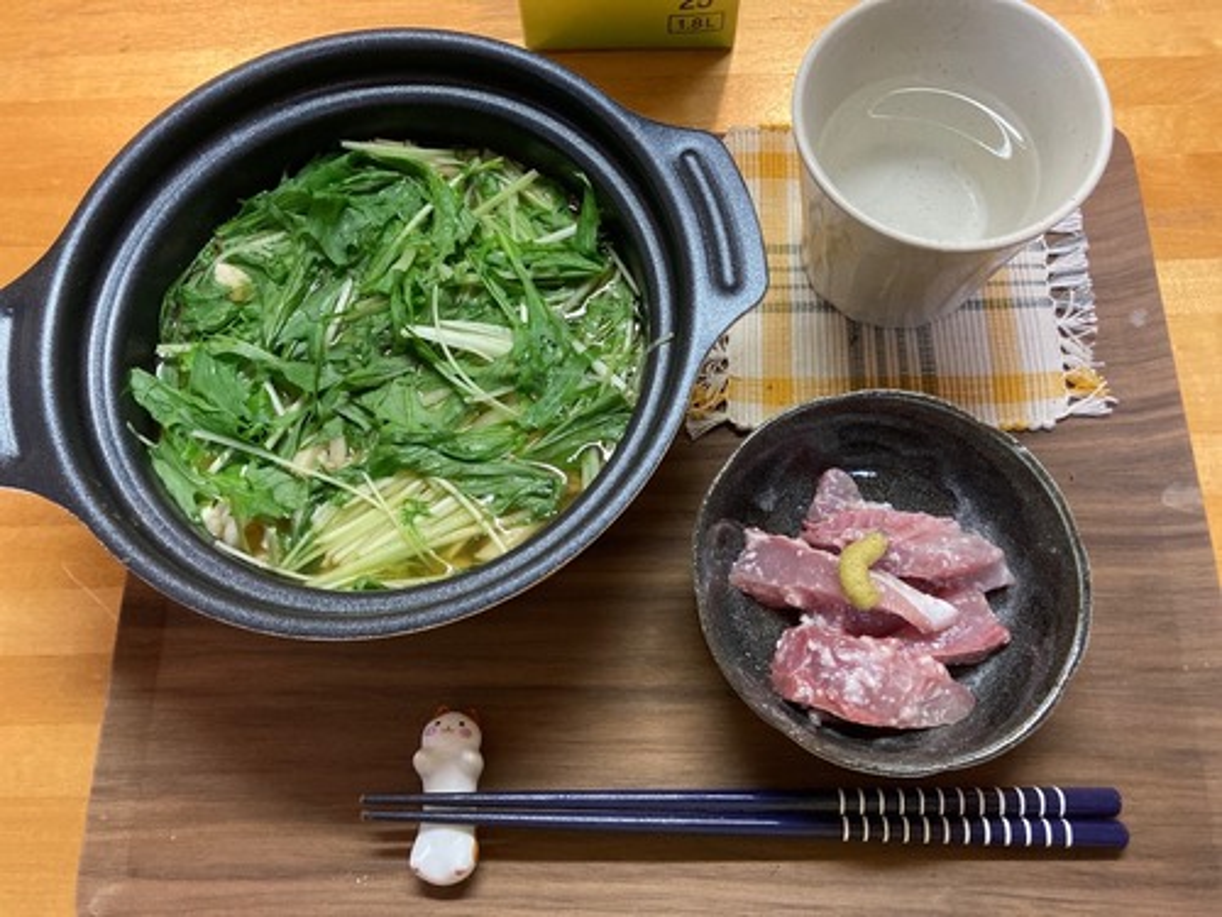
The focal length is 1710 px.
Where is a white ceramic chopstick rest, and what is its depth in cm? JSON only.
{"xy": [448, 776], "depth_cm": 48.5}
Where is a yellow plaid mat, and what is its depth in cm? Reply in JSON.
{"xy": [937, 358], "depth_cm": 53.6}
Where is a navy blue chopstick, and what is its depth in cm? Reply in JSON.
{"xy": [802, 810], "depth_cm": 48.0}
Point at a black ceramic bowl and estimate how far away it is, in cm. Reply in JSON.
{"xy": [905, 480], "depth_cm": 51.9}
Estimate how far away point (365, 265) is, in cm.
51.8
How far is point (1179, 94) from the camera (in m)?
0.579
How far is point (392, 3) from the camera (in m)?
0.600
